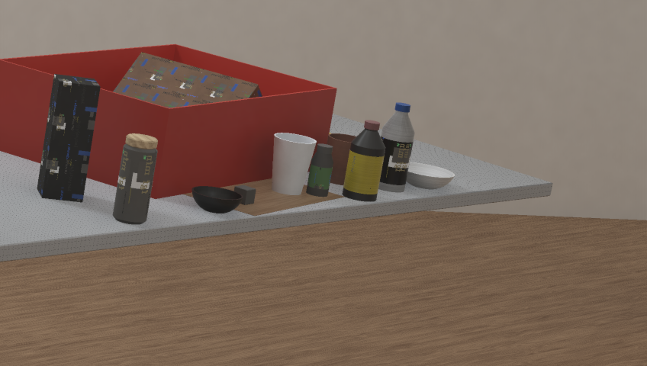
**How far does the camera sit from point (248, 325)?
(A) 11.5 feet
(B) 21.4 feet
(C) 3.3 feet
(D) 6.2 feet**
(B)

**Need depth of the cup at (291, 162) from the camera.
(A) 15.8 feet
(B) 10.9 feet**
(A)

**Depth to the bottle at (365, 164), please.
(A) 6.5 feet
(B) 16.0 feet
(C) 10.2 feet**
(B)

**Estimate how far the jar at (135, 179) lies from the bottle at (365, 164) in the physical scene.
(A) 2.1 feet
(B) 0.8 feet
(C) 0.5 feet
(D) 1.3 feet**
(A)

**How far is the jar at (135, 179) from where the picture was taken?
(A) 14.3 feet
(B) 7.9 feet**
(A)

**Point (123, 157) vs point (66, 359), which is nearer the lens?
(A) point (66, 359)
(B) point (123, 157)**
(B)

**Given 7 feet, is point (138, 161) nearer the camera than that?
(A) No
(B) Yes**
(A)

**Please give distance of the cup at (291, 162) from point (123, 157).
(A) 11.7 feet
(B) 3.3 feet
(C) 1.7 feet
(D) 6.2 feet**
(C)

